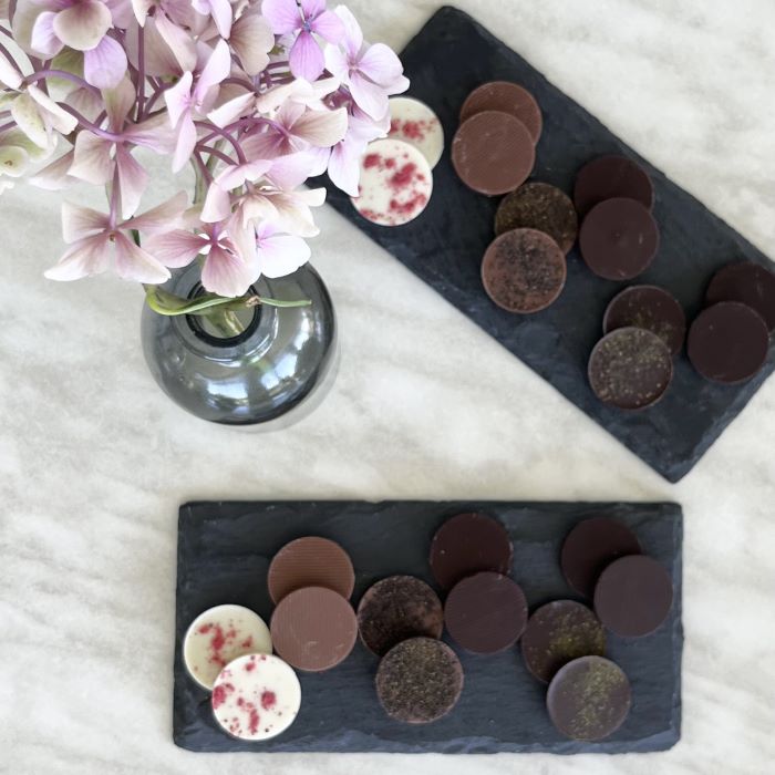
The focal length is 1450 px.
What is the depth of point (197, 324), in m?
0.483
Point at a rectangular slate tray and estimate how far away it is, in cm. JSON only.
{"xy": [391, 550], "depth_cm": 60.1}
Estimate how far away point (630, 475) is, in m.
0.611
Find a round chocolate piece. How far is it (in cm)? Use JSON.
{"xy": [313, 629], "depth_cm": 58.9}
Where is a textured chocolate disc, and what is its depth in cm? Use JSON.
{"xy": [310, 568], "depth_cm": 59.5}
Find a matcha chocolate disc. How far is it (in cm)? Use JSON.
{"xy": [399, 613], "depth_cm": 59.5}
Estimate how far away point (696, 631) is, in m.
0.613
